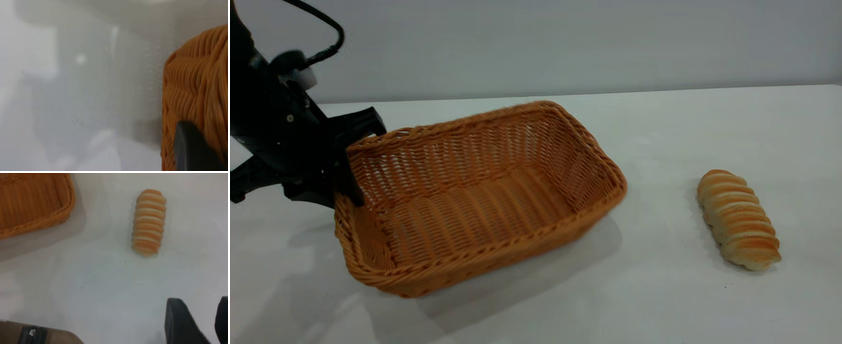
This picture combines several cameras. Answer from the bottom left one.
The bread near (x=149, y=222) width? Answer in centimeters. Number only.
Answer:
6.3
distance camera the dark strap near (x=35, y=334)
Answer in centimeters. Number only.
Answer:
41.7
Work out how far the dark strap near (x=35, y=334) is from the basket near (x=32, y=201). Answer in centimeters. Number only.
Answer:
28.9
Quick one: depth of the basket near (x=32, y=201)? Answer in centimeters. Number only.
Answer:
49.8
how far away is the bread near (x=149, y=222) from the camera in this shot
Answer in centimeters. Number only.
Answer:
42.8
